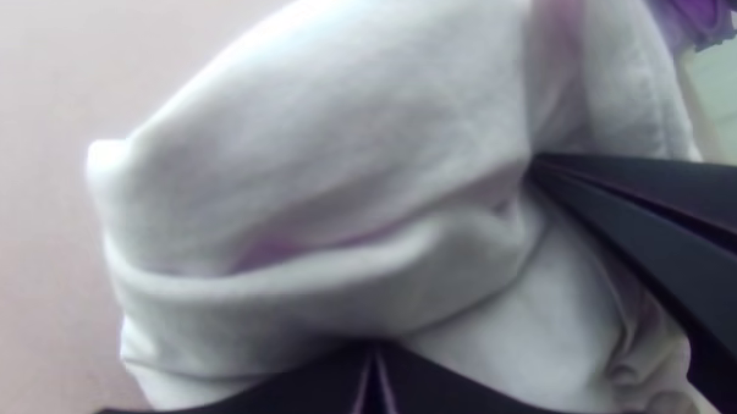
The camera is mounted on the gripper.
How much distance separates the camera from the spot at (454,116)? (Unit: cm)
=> 9.9
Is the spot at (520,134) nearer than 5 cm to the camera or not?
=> Nope.
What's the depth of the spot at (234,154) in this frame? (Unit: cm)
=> 8.5
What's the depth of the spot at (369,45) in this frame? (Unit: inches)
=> 3.6
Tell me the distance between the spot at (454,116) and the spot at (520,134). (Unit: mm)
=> 21
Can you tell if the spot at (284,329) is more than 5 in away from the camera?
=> Nope.
